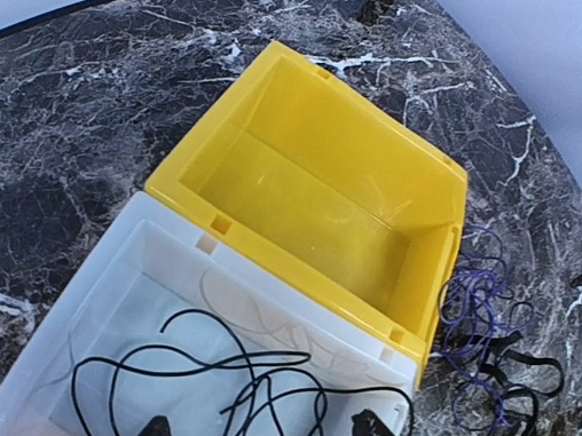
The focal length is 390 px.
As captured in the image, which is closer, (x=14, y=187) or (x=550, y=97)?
(x=14, y=187)

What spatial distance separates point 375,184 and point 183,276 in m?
0.139

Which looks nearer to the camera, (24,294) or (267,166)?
(24,294)

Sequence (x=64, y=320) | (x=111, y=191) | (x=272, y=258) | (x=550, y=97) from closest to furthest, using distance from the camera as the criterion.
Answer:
(x=64, y=320) → (x=272, y=258) → (x=111, y=191) → (x=550, y=97)

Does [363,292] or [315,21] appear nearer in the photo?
[363,292]

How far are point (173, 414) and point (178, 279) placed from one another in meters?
0.075

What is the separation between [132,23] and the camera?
27.7 cm

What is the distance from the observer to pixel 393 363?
6.22 inches

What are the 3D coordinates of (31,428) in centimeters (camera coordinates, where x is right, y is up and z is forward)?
(-9.6, -8.0, 11.0)

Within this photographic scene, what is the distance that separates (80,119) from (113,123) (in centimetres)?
2.4

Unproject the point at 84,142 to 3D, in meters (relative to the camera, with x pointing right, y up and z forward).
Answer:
(-0.132, 0.050, 0.225)

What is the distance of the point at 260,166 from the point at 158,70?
0.108 m

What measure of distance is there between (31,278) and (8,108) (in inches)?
4.88

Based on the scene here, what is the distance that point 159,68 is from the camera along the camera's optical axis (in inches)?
10.54

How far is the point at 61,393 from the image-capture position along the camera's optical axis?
16.4 centimetres

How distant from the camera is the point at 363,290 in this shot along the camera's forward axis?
0.833 feet

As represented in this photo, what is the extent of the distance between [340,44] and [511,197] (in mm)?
229

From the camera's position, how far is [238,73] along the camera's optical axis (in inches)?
11.47

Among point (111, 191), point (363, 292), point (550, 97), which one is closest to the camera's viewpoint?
point (111, 191)

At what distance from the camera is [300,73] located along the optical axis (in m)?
0.208

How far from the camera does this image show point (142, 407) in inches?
7.07

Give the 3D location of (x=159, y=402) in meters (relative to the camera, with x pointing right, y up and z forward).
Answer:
(-0.068, -0.098, 0.184)

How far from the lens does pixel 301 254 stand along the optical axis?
248 millimetres
